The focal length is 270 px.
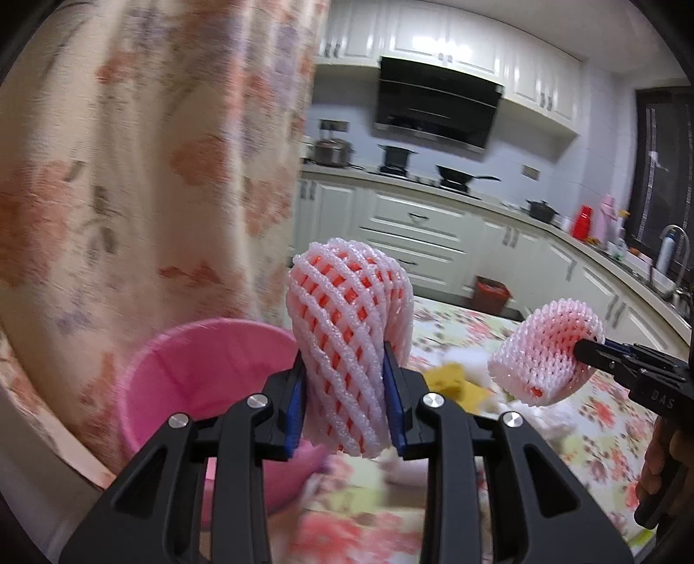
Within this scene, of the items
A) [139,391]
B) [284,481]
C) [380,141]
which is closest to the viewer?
[284,481]

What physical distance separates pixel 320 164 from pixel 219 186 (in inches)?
64.76

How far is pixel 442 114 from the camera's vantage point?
161.0 centimetres

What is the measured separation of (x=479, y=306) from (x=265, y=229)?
1504 millimetres

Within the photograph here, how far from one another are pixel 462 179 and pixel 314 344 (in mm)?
1927

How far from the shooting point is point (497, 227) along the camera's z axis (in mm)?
1530

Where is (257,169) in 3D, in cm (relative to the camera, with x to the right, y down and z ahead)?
(-15.4, -20.4, 42.2)

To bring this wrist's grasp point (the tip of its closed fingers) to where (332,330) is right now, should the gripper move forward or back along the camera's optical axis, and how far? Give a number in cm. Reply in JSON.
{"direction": "back", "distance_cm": 4.0}

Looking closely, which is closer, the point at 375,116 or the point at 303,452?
the point at 303,452

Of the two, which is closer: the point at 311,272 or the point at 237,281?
the point at 311,272

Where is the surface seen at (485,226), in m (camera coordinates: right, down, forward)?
(0.917, -0.388, 1.551)

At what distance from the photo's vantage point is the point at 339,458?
258 mm

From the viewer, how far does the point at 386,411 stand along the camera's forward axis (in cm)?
9.2

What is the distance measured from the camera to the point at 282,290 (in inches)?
26.58

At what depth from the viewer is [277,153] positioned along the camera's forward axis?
18.54 inches

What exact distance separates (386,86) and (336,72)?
0.457m

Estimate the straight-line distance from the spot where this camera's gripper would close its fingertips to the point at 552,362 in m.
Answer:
0.150

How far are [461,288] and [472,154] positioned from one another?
1103 millimetres

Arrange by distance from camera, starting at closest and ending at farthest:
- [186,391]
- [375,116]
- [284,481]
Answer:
[284,481]
[186,391]
[375,116]

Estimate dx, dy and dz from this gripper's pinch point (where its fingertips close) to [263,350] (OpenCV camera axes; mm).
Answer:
(-111, 54, 217)

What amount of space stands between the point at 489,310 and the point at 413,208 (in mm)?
832

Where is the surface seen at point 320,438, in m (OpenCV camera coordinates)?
(-0.010, 0.062, 0.096)

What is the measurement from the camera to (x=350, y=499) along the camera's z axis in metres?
0.213

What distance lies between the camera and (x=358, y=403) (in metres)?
0.090

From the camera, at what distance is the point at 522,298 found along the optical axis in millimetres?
1670

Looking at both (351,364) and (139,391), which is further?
(139,391)

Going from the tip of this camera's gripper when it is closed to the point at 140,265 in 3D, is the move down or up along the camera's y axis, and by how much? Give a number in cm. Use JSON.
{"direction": "up", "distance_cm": 5.8}
